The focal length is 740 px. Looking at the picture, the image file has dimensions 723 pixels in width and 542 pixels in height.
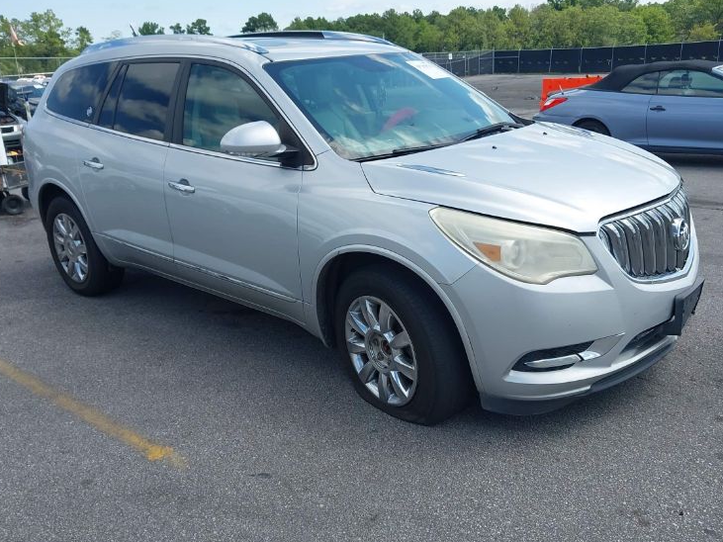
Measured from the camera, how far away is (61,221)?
5.86 m

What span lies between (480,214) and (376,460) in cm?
121

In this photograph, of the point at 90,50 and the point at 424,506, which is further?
the point at 90,50

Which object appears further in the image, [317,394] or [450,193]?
[317,394]

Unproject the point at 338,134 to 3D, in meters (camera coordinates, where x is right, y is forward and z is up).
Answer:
(-0.12, 3.94, 0.73)

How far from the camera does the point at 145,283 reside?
6264mm

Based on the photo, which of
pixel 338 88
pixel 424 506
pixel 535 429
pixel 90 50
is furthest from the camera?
pixel 90 50

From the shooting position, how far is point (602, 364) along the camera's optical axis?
10.7 ft

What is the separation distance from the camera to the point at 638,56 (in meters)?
43.5

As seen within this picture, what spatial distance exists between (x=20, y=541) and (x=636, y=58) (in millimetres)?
45811

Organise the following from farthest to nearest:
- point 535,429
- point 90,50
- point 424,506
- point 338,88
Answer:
point 90,50
point 338,88
point 535,429
point 424,506

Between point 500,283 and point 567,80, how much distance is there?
1666cm

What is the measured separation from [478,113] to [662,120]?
21.8 feet

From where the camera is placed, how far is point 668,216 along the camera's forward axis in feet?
11.6

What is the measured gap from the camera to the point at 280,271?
403 cm

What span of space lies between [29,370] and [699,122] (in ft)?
29.2

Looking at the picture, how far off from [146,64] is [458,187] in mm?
2668

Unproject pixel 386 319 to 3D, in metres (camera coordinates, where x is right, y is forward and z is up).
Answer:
(0.12, 3.57, -0.24)

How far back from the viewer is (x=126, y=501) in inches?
125

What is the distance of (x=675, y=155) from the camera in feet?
38.0

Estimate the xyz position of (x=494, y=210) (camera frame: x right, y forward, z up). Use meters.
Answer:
(0.58, 3.22, 0.26)

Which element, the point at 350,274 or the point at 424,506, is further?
the point at 350,274

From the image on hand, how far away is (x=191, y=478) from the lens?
3330mm
